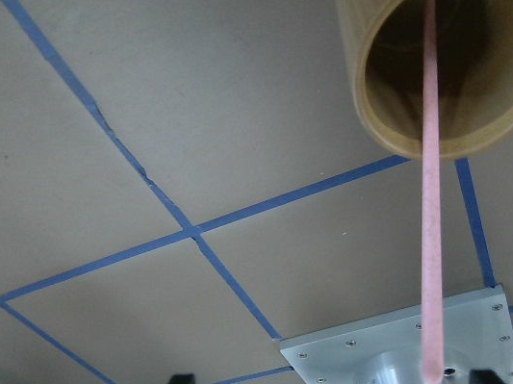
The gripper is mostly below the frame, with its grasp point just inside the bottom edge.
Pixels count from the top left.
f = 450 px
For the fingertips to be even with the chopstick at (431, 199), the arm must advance one inch.
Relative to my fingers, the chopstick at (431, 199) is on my right.
